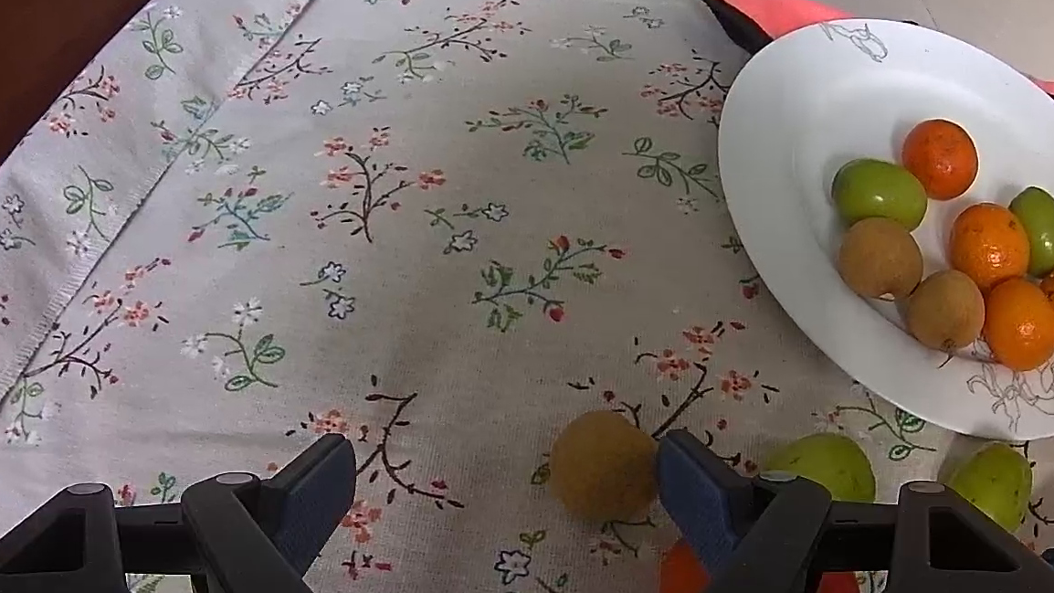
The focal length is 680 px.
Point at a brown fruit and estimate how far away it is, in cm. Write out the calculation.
Pixel: (602, 465)
Edge pixels: (600, 524), (603, 410)
Apparent span = sqrt((603 - 600)^2 + (524 - 410)^2) = 114 px
Real span: about 2.9 cm
Depth = focal length * real span / apparent span = 680 * 2.9 / 114 = 17.3 cm
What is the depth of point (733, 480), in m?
0.11
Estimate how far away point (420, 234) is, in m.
0.24
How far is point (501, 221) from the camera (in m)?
0.24
